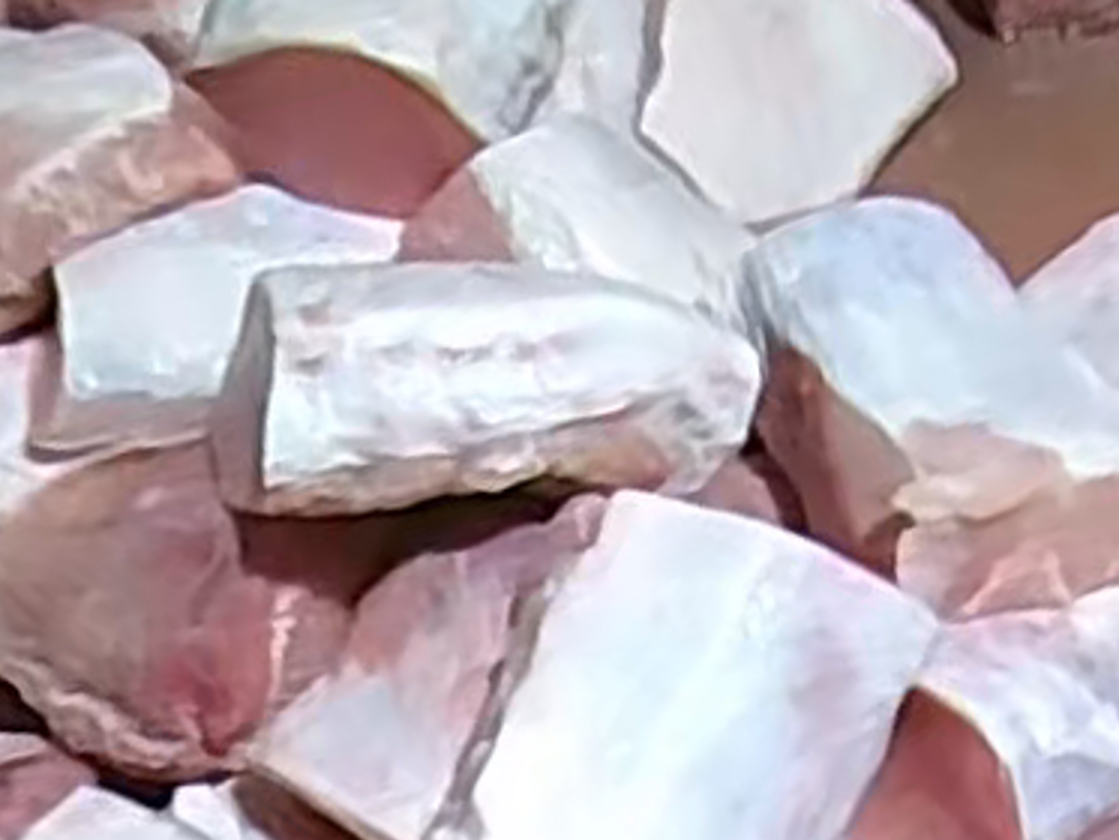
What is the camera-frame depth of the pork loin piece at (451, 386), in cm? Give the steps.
Edge pixels: (220, 386), (759, 386)
Real span parallel to the image plane ≈ 16.8 cm
Span in the image = 759 - 220 = 539 px
Focal length ≈ 1980 px
Depth = focal length × real span / span in the image = 1980 × 16.8 / 539 = 61.7 cm
